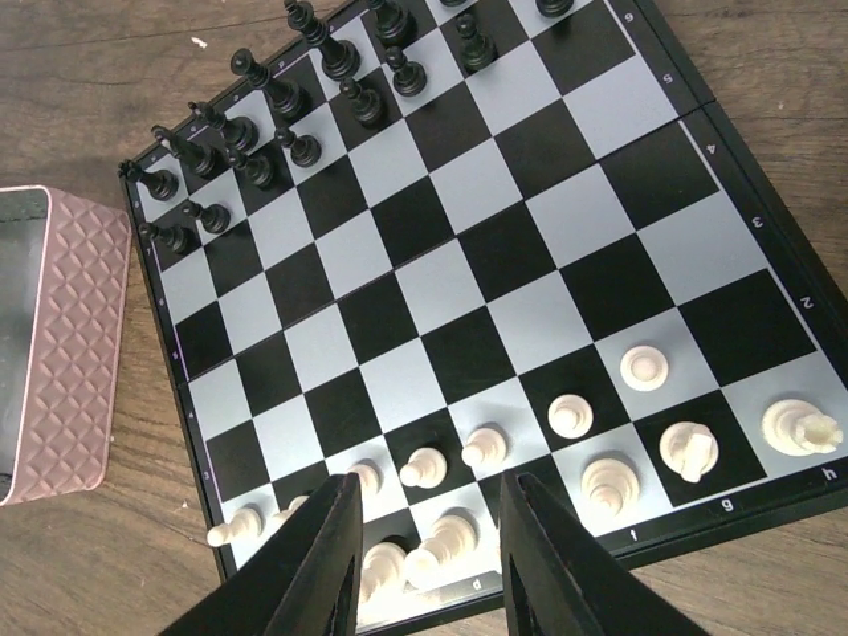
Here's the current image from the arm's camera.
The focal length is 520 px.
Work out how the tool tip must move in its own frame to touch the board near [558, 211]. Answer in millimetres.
51 millimeters right, 23 millimeters up, 133 millimeters forward
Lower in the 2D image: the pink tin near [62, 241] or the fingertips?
The fingertips
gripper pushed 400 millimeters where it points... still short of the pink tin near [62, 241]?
No
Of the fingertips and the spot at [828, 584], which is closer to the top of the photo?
The fingertips
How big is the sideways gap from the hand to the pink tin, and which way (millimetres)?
195 millimeters left
